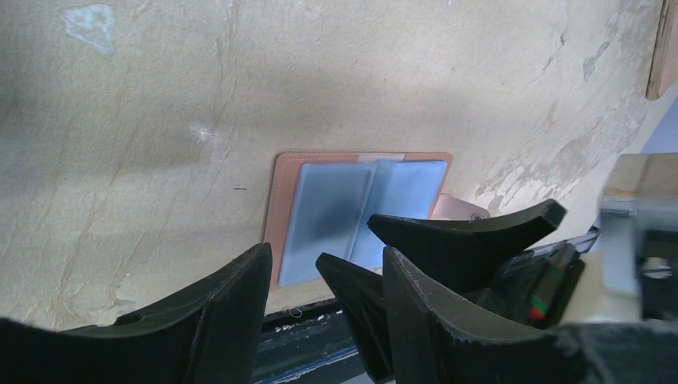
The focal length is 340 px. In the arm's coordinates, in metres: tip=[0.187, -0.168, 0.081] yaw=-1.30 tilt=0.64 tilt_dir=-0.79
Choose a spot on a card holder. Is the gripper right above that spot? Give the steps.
Card holder: at (347, 191)
Spot straight below the gripper: (260, 180)
Error right in the picture ≈ 0.058 m
Error up in the picture ≈ -0.023 m
Picture right, in the arm's axes = (cos(yaw), sin(yaw)) = (cos(-1.30), sin(-1.30)) = (0.267, -0.964)
Picture up, in the arm's axes = (-sin(yaw), cos(yaw)) = (0.964, 0.267)
Move = error right × picture right + error up × picture up = 0.058 × (0.267, -0.964) + (-0.023) × (0.964, 0.267) = (-0.007, -0.062) m
Target = tip + move = (0.187, -0.168) + (-0.007, -0.062) = (0.180, -0.230) m
Distance to move = √((-0.007)² + (-0.062)²) = 0.062 m
Lined up (within 0.02 m)? 0.062 ≥ 0.02, so no
